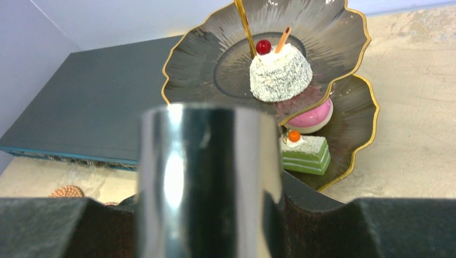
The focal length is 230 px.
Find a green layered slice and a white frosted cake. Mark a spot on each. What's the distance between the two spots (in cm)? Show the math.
Green layered slice: pixel (305, 153), depth ≈ 24.7 cm
White frosted cake: pixel (280, 72), depth ≈ 18.6 cm
Difference across the image ≈ 8.0 cm
Depth difference = 24.7 − 18.6 = 6.1 cm
Straight-line distance = √(difference across the image² + depth difference²) = √(8.0² + 6.1²) = 10.1 cm
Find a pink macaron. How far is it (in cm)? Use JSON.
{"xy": [309, 119], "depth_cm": 28.7}
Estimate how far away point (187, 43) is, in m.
0.276
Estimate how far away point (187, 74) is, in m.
0.254
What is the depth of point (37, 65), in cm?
59.2
